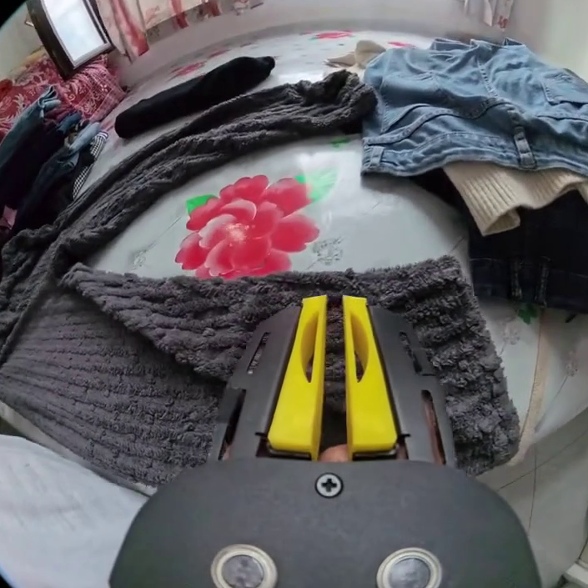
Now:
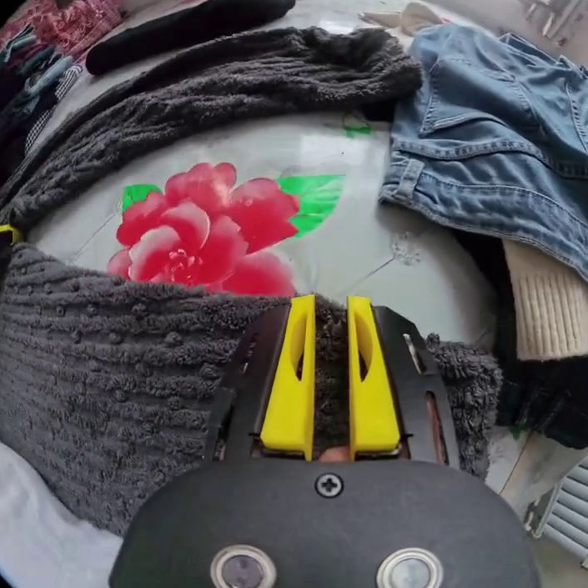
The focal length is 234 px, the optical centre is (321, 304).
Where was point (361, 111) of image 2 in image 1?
[341, 130]
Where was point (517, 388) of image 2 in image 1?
[499, 263]
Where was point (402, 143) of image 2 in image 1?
[368, 140]
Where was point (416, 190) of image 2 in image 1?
[382, 161]
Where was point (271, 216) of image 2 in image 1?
[295, 196]
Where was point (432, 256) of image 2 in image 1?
[406, 199]
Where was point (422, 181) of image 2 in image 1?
[384, 155]
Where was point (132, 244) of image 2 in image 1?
[200, 228]
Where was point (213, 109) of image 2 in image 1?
[246, 140]
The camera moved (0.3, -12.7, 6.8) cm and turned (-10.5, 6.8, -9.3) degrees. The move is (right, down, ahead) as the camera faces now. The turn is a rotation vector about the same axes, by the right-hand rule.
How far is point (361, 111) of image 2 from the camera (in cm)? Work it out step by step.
Match in image 1: (341, 130)
Lens distortion: too large to triangulate
Depth by eye ≈ 22.0 cm
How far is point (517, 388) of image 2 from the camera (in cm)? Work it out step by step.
Match in image 1: (499, 263)
Lens distortion: too large to triangulate
Depth by eye ≈ 15.3 cm
